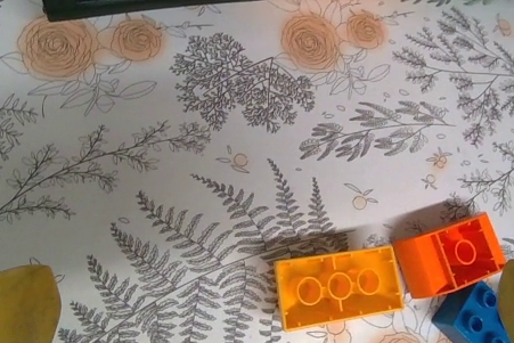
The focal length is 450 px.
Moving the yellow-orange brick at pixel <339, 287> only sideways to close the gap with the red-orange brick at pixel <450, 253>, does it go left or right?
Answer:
Right
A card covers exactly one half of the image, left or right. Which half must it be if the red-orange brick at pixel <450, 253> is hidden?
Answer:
Right
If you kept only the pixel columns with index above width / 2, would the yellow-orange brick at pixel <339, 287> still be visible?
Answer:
Yes
